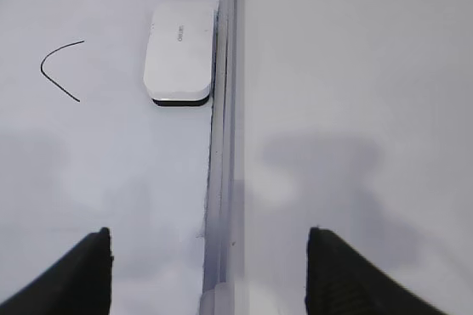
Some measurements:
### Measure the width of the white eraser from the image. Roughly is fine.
~6 cm

